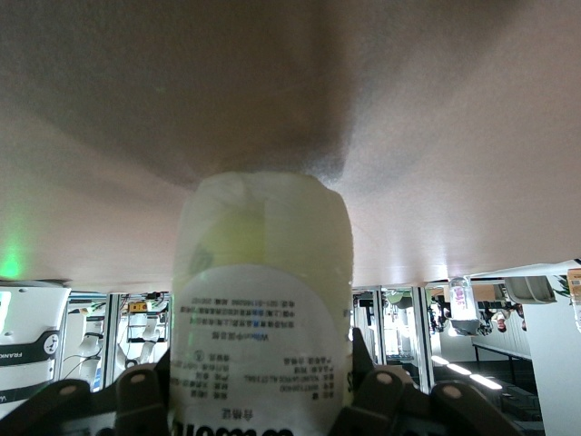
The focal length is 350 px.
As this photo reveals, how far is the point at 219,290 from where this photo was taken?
10.6 centimetres

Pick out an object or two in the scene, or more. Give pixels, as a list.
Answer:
- wall (561,350)

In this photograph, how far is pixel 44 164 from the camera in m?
0.125

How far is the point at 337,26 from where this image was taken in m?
0.066

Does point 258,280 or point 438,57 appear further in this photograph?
point 258,280

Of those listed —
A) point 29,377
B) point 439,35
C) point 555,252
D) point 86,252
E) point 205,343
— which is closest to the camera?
point 439,35

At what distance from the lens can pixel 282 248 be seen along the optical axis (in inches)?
4.26

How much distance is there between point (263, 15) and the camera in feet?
0.208

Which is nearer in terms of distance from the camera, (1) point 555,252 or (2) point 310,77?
(2) point 310,77

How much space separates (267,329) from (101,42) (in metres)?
0.080

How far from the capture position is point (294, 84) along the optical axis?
0.275 feet

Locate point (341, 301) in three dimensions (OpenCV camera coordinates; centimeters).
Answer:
(1.6, 2.6, 11.6)

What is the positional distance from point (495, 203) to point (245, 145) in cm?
15.6

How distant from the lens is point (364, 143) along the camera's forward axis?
0.385 ft

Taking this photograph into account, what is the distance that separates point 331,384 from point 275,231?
5.0 cm

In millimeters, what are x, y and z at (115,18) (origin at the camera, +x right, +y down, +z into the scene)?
(-32, -37, 63)

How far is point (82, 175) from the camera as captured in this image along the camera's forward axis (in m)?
0.136

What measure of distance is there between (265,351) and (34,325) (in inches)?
28.83
